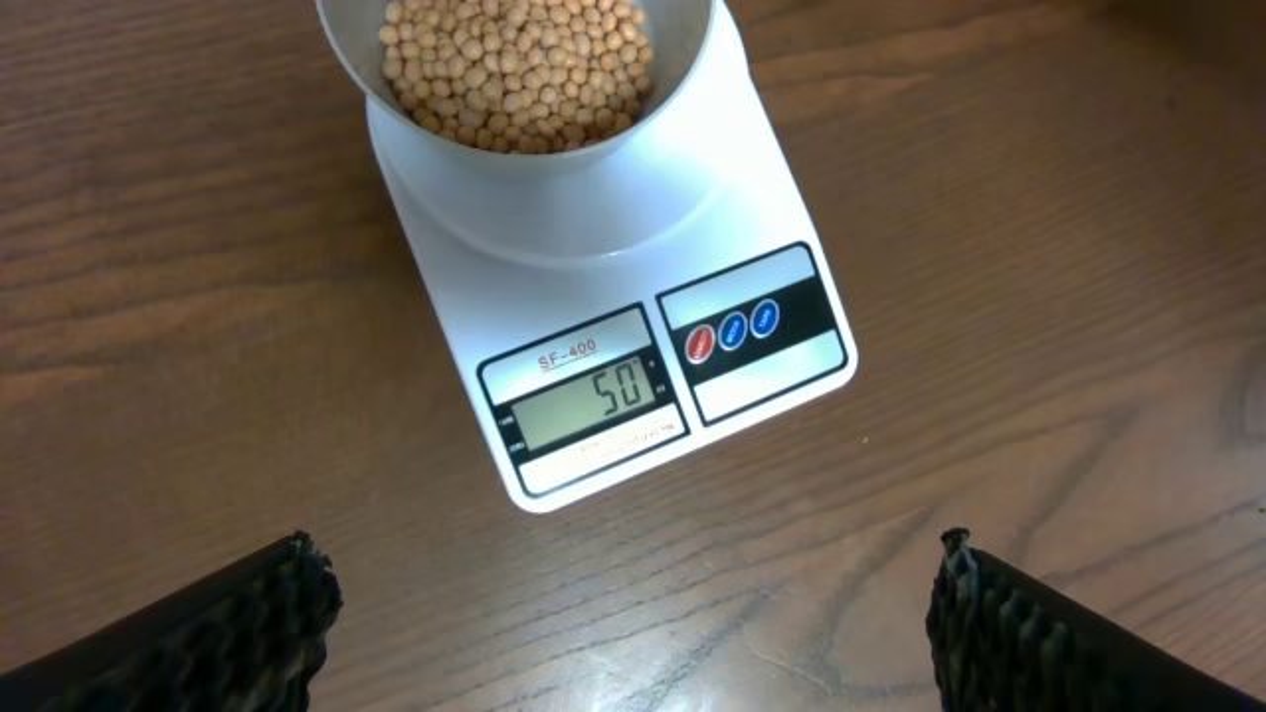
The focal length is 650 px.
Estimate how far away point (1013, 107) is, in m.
0.309
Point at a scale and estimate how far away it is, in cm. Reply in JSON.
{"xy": [622, 266], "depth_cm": 24.8}
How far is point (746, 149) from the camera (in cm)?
26.1
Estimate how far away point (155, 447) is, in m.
0.239
